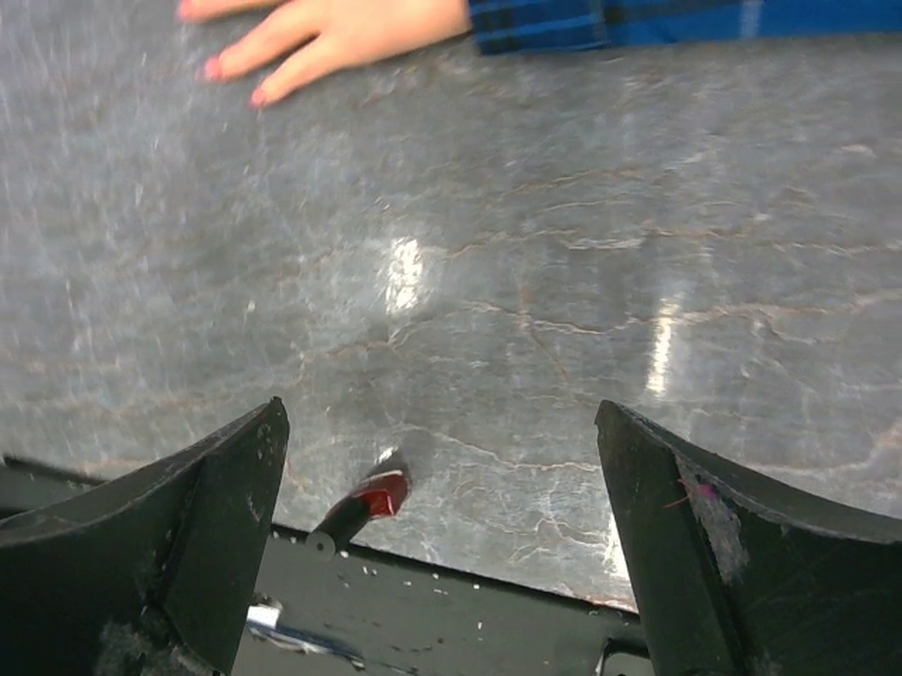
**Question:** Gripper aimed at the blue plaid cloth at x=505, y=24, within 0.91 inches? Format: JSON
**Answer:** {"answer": false}

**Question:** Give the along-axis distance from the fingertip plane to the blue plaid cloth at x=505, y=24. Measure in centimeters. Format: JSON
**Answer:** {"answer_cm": 15.6}

